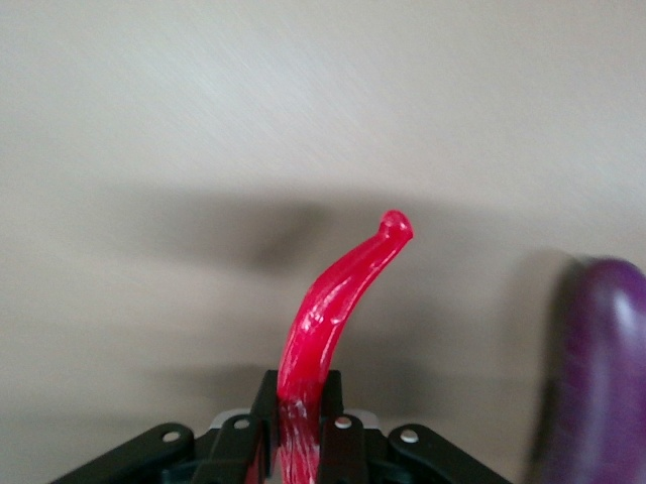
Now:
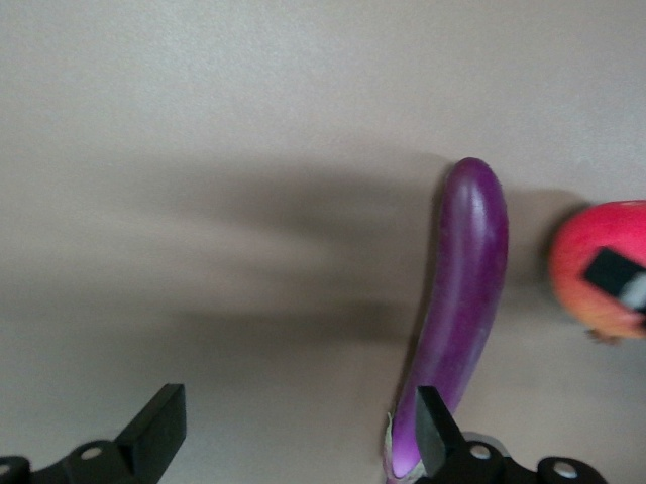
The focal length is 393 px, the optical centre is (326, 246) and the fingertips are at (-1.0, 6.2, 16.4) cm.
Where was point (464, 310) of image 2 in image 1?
[615, 474]
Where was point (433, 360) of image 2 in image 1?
out of view
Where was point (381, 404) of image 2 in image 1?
out of view
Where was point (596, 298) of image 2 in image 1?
out of view
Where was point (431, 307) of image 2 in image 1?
[555, 456]
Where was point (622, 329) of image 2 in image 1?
out of view
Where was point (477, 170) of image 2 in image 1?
[626, 278]
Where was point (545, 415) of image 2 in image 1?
out of view
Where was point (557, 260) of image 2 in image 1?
out of view
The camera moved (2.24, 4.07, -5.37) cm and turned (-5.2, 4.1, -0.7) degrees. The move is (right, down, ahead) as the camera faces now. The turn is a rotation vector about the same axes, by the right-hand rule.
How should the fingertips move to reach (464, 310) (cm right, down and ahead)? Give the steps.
Match in image 1: (615, 474)
Lens distortion: small
Without the rotation = (615, 474) rotated by (5.2, -4.1, 0.7) degrees = (560, 422)
Shift in y = 422 − 310 = 112 px
Pixels from centre = 422 − 246 = 176 px
Depth = (focal length × move down − pixels from centre × move ahead) / shift = (393 × 4.07 − 176 × (-5.37)) / 112 = (1599.51 − (-945.12)) / 112 = 2544.63 / 112 = 22.7 cm
Right of the camera = (x − centre x) × depth / focal length = (464 − 326) × 22.7 / 393 = 8.0 cm
Down from the camera = (y − centre y) × depth / focal length = (310 − 246) × 22.7 / 393 = 3.7 cm
Offset = (right, down, depth) − fingertips = (8.0, 3.7, 22.7) − (-1.0, 6.2, 16.4) = (9.0, -2.5, 6.3) cm
Between the fingers? no
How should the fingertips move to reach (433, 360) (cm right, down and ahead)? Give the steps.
Match in image 1: out of view, so can't triangulate
Depth ≈ 24.1 cm
Right of the camera = (x − centre x) × depth / focal length = (433 − 326) × 24.1 / 393 = 6.6 cm
Down from the camera = (y − centre y) × depth / focal length = (360 − 246) × 24.1 / 393 = 7.0 cm
Offset = (right, down, depth) − fingertips = (6.6, 7.0, 24.1) − (-1.0, 6.2, 16.4) = (7.6, 0.8, 7.7) cm
Between the fingers? no
